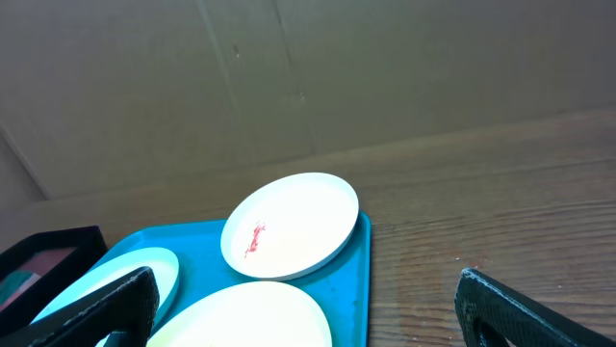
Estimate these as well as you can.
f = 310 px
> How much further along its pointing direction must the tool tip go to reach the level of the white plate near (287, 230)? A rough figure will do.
28 cm
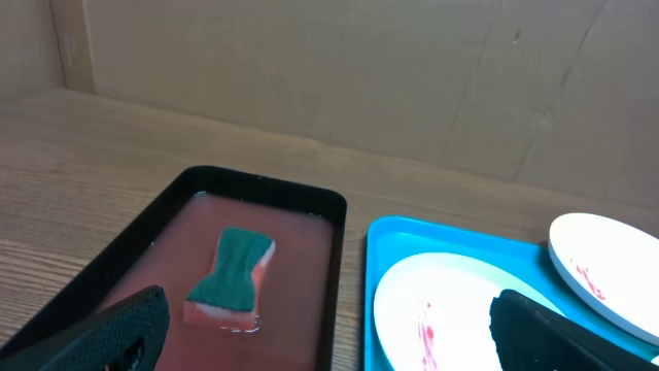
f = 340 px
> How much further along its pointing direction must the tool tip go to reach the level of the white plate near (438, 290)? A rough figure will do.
19 cm
